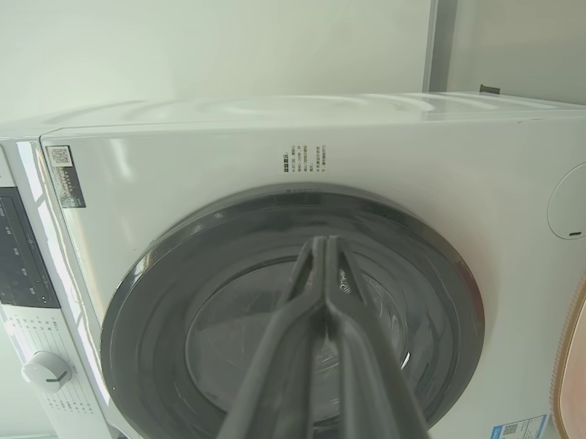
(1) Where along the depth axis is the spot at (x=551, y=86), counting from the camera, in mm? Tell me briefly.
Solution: Looking through the camera, the spot at (x=551, y=86) is about 591mm away.
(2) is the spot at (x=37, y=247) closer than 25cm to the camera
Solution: no
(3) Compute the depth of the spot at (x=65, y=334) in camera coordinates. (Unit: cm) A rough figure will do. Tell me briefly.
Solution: The estimated depth of the spot at (x=65, y=334) from the camera is 52cm.
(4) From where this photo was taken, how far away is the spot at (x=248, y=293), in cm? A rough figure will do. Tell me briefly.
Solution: Relative to the camera, the spot at (x=248, y=293) sits at a depth of 48cm.
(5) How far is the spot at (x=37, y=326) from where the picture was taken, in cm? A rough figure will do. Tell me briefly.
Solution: From the viewpoint of this photo, the spot at (x=37, y=326) is 53cm away.
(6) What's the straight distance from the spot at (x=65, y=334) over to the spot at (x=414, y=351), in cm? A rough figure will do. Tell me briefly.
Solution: The 3D distance between the spot at (x=65, y=334) and the spot at (x=414, y=351) comes to 48cm.
